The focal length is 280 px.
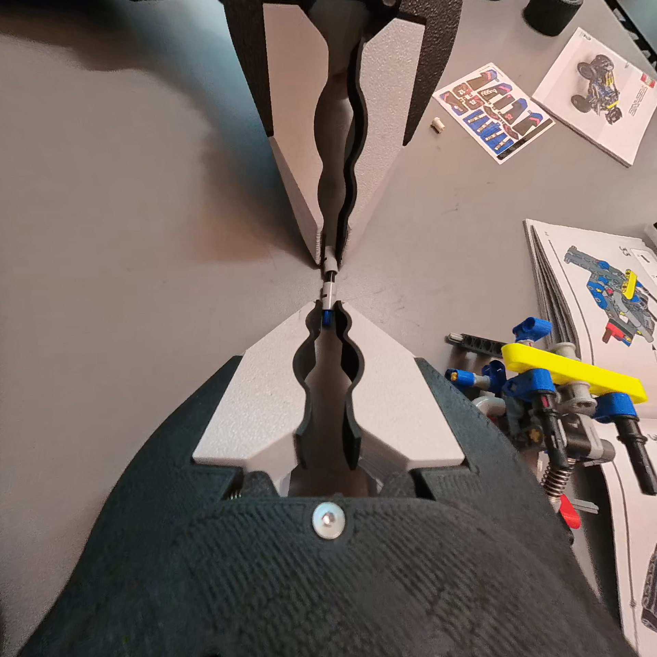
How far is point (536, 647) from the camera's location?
0.037 m

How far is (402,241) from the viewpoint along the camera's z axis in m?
0.178

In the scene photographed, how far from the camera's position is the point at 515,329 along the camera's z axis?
0.134m

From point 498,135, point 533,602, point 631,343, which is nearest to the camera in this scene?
point 533,602

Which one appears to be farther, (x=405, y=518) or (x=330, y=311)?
(x=330, y=311)

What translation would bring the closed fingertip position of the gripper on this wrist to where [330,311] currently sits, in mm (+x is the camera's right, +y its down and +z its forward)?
(1, 5, -1)

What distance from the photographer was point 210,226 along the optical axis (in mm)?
158

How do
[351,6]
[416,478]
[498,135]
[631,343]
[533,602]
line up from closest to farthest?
[533,602] → [416,478] → [351,6] → [631,343] → [498,135]

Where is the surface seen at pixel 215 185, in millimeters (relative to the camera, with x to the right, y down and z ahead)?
(-68, -85, 165)

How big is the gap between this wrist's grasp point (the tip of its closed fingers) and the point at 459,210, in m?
0.121

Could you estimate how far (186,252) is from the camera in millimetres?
151

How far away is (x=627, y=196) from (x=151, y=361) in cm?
36.8

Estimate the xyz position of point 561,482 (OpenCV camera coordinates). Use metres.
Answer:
(0.082, 0.054, 0.097)

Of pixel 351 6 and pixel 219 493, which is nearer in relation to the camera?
pixel 219 493

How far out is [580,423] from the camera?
0.324 feet

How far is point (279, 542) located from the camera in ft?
0.154

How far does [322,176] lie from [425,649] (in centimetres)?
20.4

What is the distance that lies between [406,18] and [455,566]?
0.173 m

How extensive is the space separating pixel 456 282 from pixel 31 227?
23.7cm

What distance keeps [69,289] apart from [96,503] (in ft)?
0.325

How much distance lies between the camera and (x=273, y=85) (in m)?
0.112

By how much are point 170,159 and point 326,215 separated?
0.320 feet

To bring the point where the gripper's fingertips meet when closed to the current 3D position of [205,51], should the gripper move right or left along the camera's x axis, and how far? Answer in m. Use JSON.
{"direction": "left", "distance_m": 0.085}

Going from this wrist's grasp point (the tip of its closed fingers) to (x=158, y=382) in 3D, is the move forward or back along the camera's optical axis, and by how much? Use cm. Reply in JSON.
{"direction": "back", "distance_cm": 2.1}

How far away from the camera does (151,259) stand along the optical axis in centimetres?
14.7

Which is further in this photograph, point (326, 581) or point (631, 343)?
point (631, 343)

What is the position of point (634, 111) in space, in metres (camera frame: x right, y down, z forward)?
(0.286, -0.203, 0.258)
